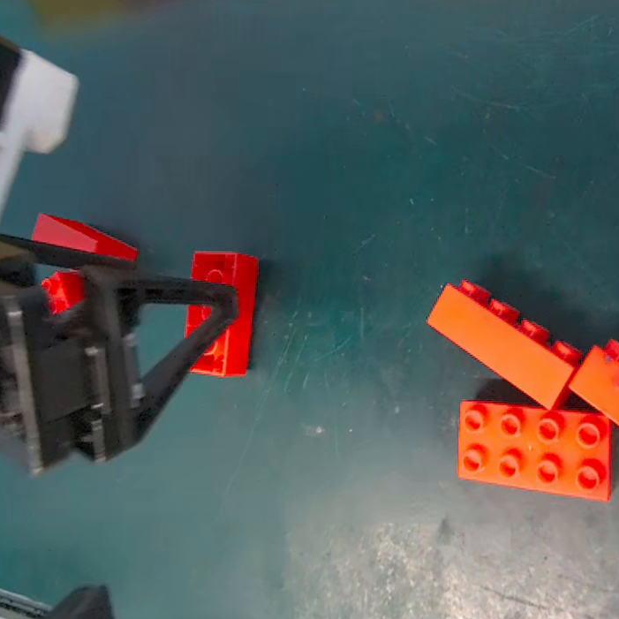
depth of the red lego located at <524, 448>:
9.8 inches.
the red lego located at <524, 448> actual length:
2.4 inches.
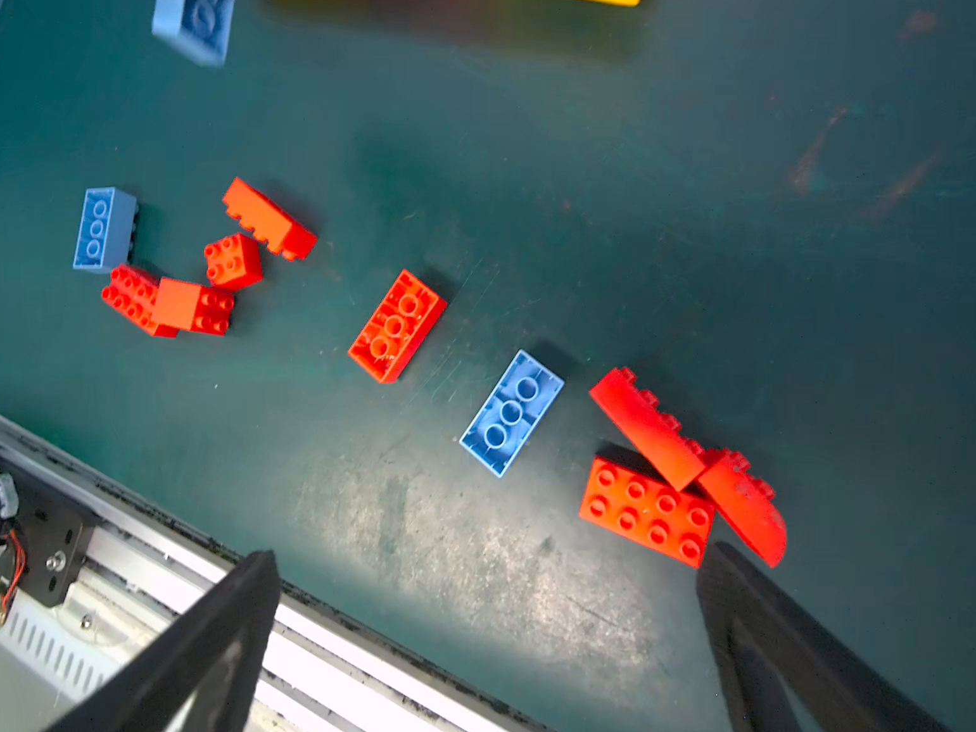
depth of the red lego located at <408, 312>:
11.2 inches.
the blue brick located at <493, 439> actual length:
2.6 inches.
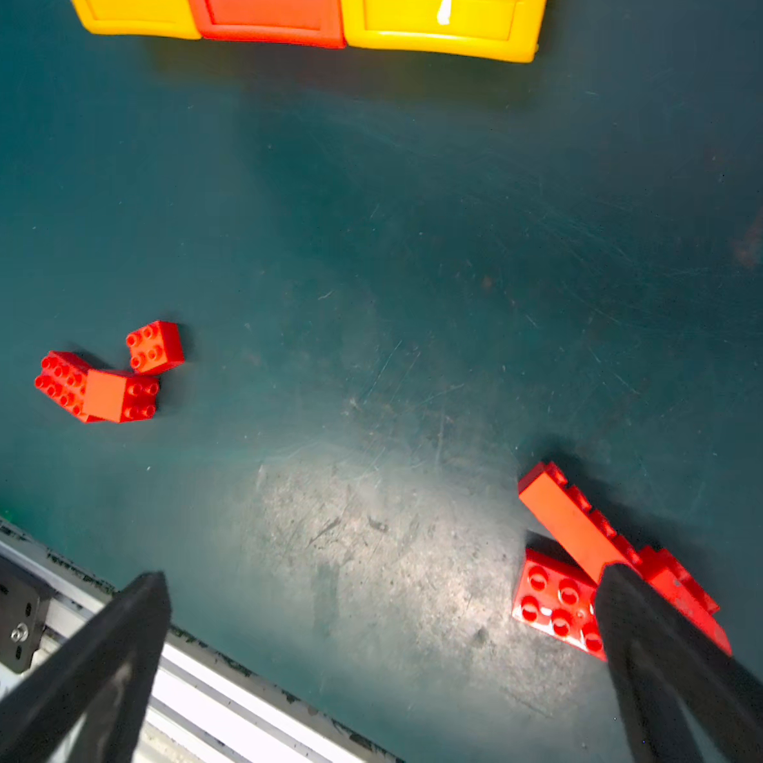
depth of the yellow bin located at <409, 19>:
10.2 inches.
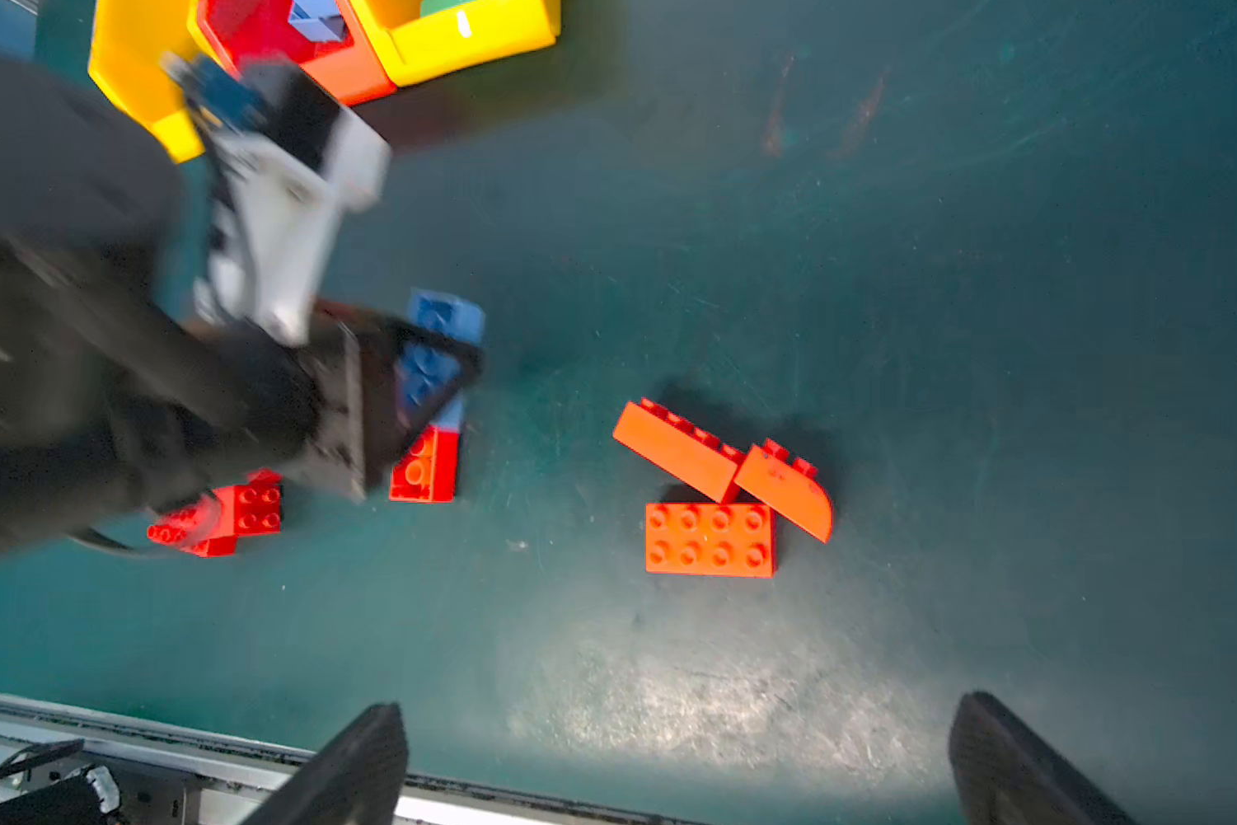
depth of the red lego located at <717, 541>:
10.5 inches.
